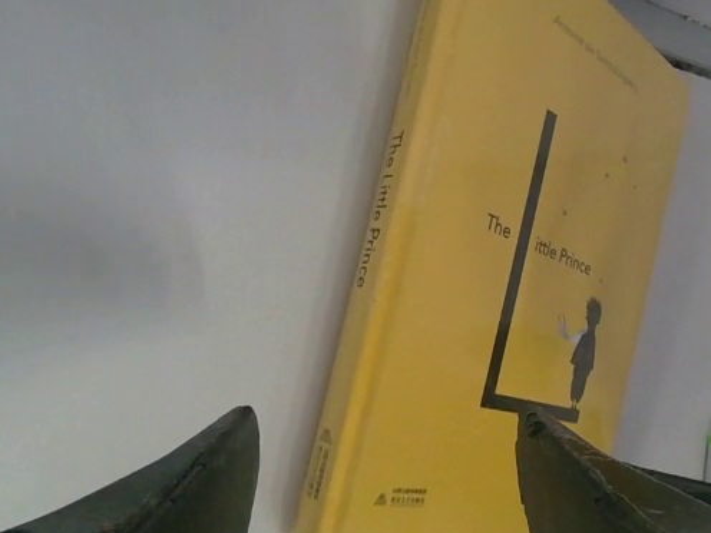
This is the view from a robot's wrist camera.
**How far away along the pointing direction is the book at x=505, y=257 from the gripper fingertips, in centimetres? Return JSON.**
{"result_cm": 7.5}

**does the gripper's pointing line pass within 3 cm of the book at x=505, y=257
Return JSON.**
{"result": false}

